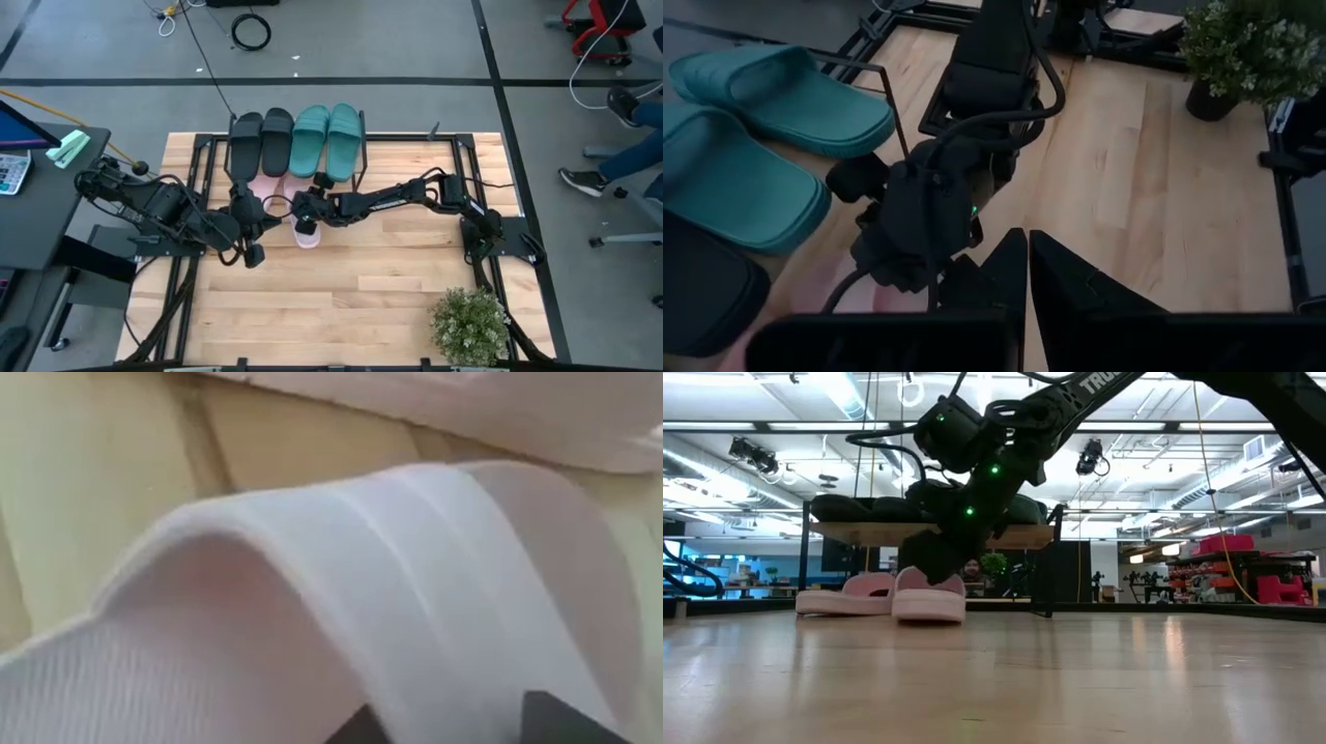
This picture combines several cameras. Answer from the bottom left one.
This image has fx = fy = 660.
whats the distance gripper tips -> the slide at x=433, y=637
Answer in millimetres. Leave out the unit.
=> 16
